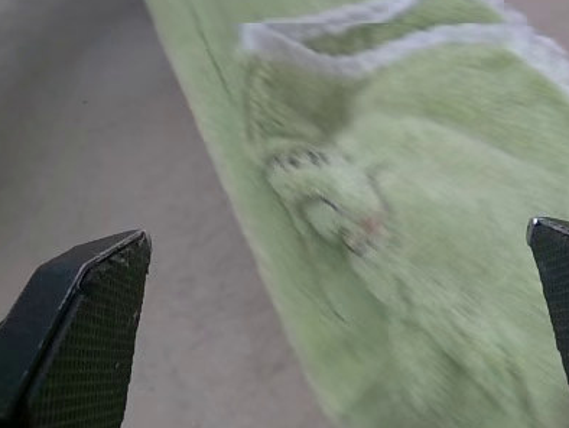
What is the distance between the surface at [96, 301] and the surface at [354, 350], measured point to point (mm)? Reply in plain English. distance from the surface at [96, 301] to the surface at [354, 350] is roughly 89 mm
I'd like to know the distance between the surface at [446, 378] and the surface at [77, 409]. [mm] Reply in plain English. The straight-line distance between the surface at [446, 378] and the surface at [77, 409] is 91 mm.
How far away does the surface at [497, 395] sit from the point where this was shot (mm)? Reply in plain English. From where the picture was taken, the surface at [497, 395] is about 127 mm away.
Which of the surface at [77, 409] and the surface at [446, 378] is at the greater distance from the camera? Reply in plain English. Between the surface at [77, 409] and the surface at [446, 378], the one lying at greater depth is the surface at [446, 378].
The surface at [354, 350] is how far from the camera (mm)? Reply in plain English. Measured from the camera, the surface at [354, 350] is 148 mm away.
